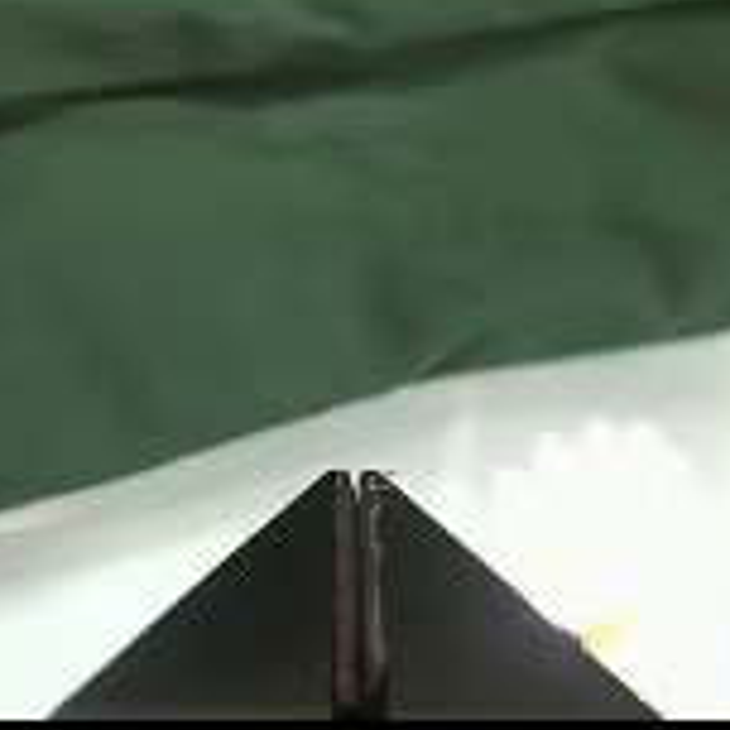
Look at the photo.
The point at [252, 352] appears at a camera distance of 29 centimetres.
Judging by eye, the point at [444, 290] is 32 centimetres from the camera.
The image puts the point at [45, 69] at a depth of 26 centimetres.
Seen from the camera, the point at [722, 602] lies at a depth of 41 centimetres.
